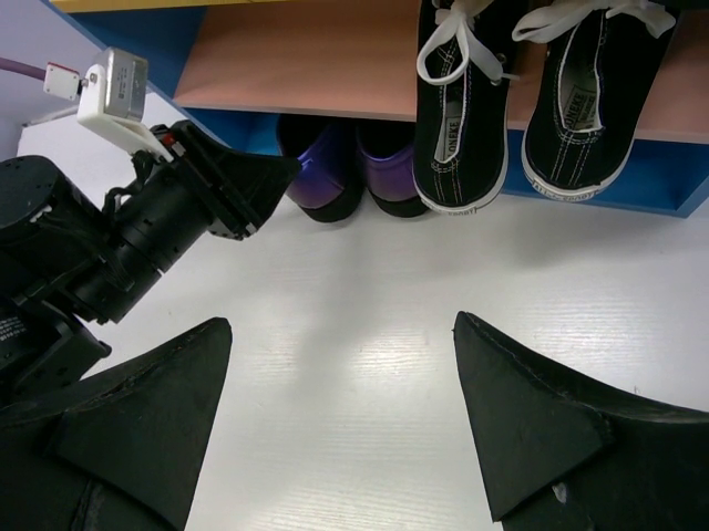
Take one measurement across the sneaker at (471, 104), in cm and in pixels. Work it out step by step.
True size ≈ 5.9 cm
Endpoints: (418, 100), (505, 108)
Apparent size = sqrt((505 - 418)^2 + (108 - 100)^2) = 87 px
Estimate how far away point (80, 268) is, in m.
0.279
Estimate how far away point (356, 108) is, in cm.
37.2
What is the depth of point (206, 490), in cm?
48.4
